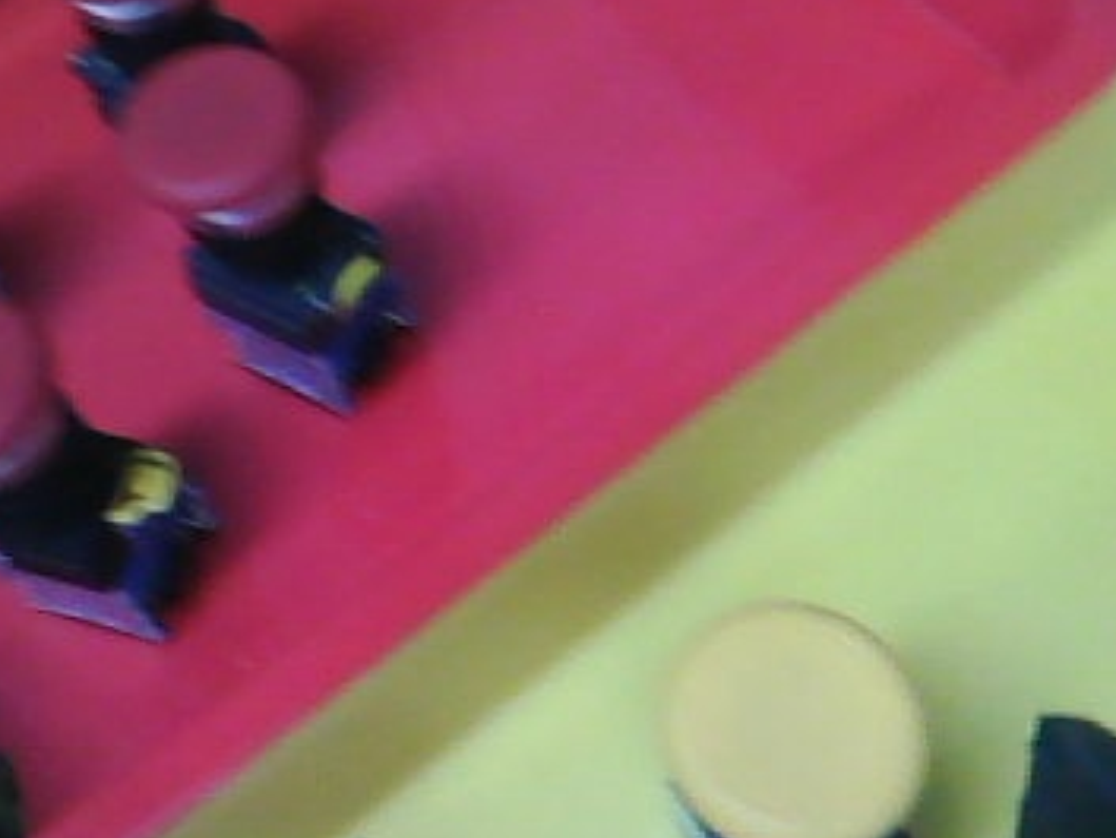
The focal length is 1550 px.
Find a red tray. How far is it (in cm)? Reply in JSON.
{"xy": [662, 23], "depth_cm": 38.9}
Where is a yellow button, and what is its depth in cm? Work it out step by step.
Position in the image: (795, 722)
Opposite edges: (665, 732), (924, 732)
Size in pixels = 924 - 665 = 259 px
True size ≈ 3.6 cm
Depth = focal length × true size / size in pixels = 1550 × 3.6 / 259 = 21.5 cm
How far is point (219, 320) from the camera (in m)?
0.336
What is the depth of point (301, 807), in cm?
29.3
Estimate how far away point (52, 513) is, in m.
0.291
